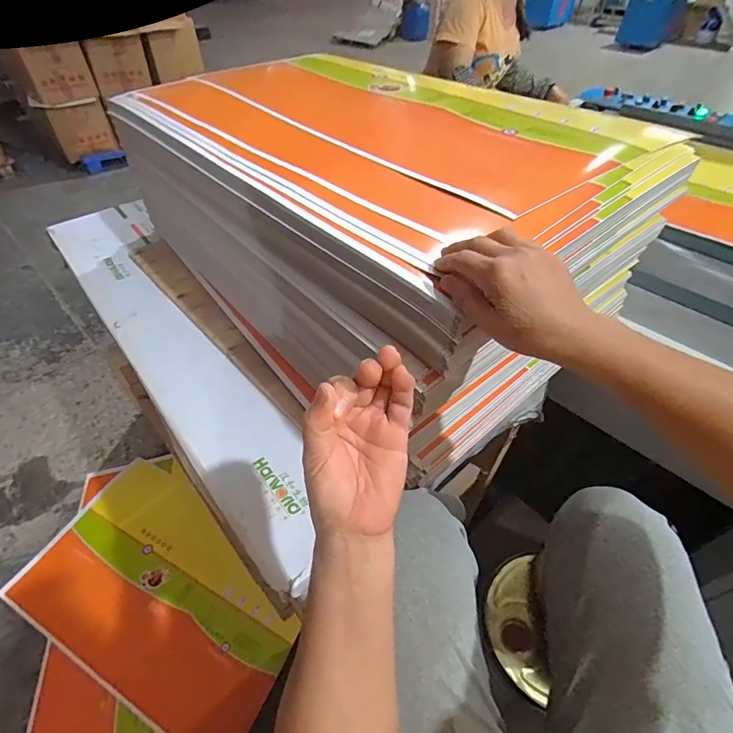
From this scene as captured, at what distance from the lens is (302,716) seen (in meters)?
0.279

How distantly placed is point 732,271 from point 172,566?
1632 mm

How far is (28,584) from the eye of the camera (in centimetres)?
115.9

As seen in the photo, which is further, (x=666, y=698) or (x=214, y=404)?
(x=214, y=404)

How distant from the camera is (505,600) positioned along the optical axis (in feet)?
2.586

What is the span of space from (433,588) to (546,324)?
0.269m

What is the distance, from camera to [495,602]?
2.581 ft

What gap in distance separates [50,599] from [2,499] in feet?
1.482

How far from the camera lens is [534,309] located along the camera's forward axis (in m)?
0.294

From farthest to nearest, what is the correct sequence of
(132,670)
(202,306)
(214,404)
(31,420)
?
(31,420), (132,670), (202,306), (214,404)

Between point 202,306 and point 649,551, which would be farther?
point 202,306

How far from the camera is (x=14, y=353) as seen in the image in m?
1.771

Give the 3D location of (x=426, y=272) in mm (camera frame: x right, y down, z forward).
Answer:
(54, -85, 370)

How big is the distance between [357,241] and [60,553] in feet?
4.516

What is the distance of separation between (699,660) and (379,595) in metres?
0.316

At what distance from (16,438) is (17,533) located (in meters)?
0.409

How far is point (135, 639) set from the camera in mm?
1096

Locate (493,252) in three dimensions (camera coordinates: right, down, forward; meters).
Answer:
(0.099, -0.089, 0.318)

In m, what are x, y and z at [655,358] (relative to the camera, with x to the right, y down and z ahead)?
(0.200, -0.005, 0.284)

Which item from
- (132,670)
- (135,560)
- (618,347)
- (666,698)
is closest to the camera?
(618,347)

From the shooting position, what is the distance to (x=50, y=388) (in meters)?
1.680

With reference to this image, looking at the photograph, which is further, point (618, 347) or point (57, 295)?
point (57, 295)

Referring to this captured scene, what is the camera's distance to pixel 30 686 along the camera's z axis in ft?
3.444
